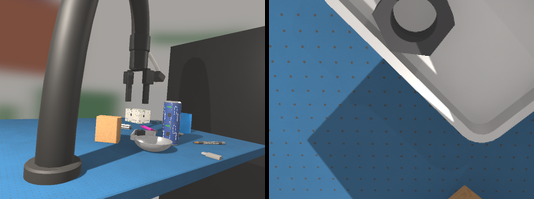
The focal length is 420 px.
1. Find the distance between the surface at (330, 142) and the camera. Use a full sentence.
In this image, the depth of the surface at (330, 142) is roughly 0.243 m.
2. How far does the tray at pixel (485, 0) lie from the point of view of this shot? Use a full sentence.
From the lens, the tray at pixel (485, 0) is about 0.200 m away.
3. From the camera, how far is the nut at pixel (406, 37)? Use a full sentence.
Seen from the camera, the nut at pixel (406, 37) lies at a depth of 0.199 m.
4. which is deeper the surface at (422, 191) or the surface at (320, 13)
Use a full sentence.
In terms of distance to the camera, between the surface at (422, 191) and the surface at (320, 13) the larger belongs to the surface at (422, 191).
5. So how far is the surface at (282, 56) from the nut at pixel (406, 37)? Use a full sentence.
Going straight from the surface at (282, 56) to the nut at pixel (406, 37) covers 0.067 m.
